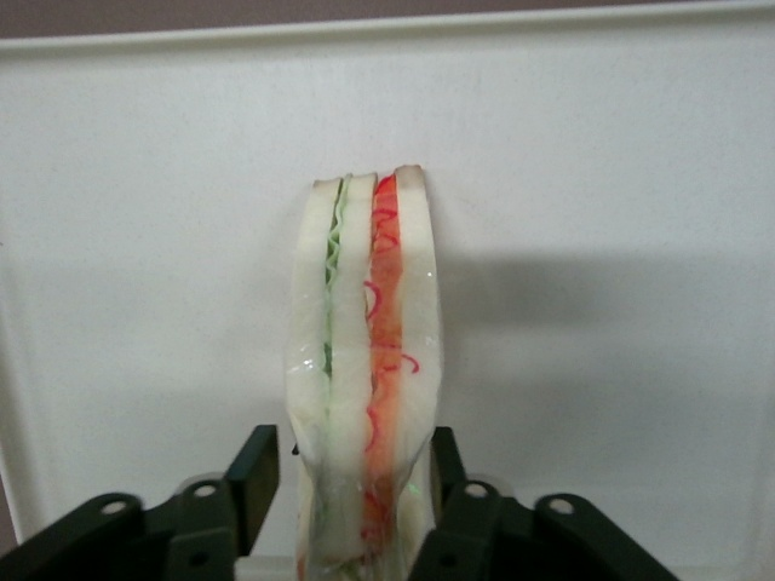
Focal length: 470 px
> how far left-right is the tray at (606,180) relative to the hand
Reply in plain English.
Laterally, the tray at (606,180) lies away from the gripper tips by 10.1 cm to the right.
> Does the TCP fall short of the tray at (606,180) after 2 cm along its heading?
yes
